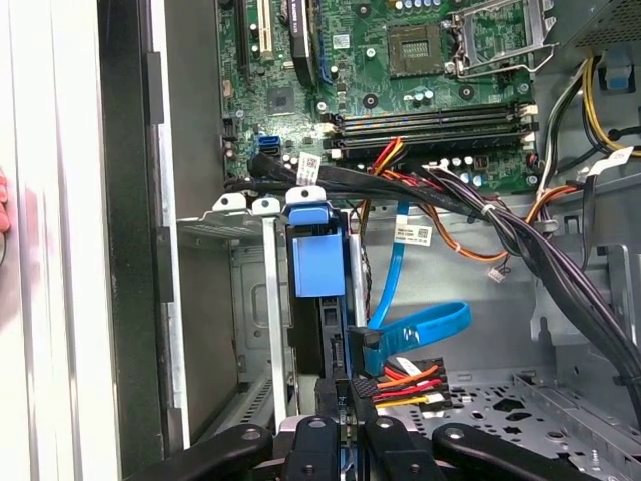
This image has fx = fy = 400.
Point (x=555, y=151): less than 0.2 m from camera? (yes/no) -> No.
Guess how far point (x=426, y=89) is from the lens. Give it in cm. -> 31.2
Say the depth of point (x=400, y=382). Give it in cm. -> 16.9
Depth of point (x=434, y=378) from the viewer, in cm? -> 18.1
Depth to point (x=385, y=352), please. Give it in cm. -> 18.6
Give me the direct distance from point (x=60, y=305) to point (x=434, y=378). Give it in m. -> 0.328
